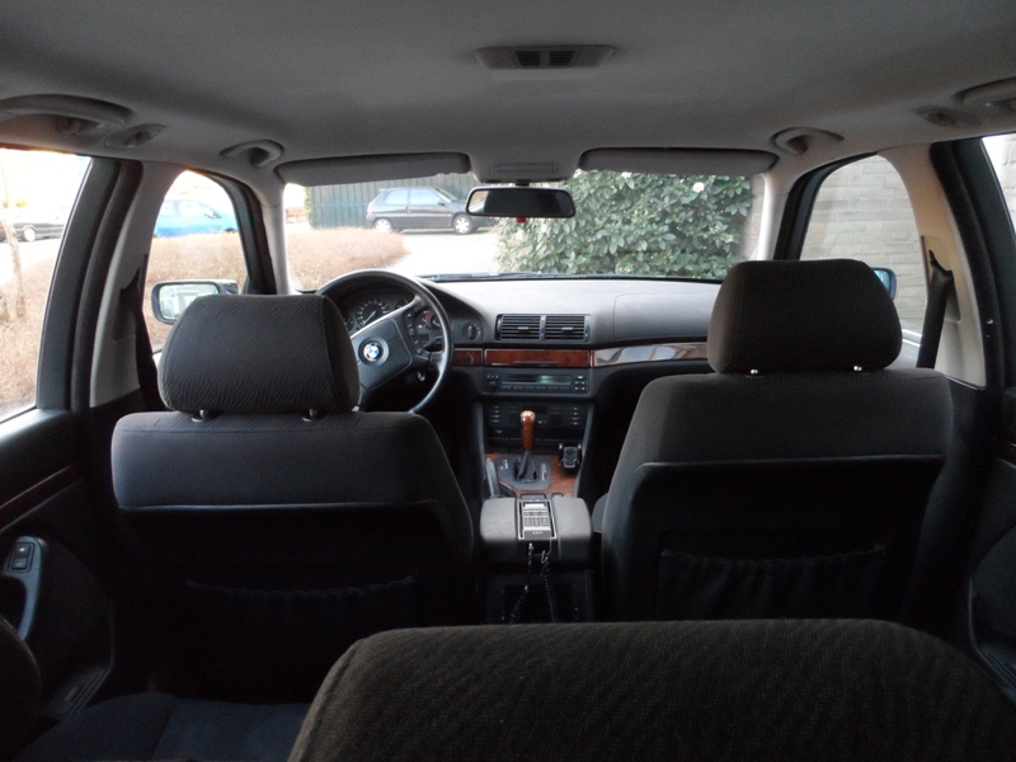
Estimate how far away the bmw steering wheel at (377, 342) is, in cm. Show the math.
Edges: (363, 269), (362, 407)
Actual span ≈ 35.2 cm
Span in the image = √((363 − 362)² + (407 − 269)²) = 138 px
Focal length ≈ 700 px
Depth = focal length × actual span ÷ span in the image = 700 × 35.2 ÷ 138 = 178.6 cm
